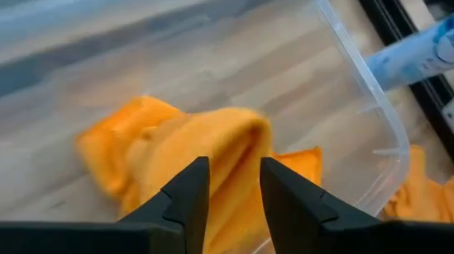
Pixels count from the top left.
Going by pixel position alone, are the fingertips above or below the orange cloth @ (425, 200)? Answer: Above
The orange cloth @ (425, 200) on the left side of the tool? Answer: No
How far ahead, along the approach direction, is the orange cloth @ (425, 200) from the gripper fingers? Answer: Approximately 7.7 in
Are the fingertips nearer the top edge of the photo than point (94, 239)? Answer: Yes
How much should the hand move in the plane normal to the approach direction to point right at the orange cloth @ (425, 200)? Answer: 10.5 in to the right and 6.2 in down
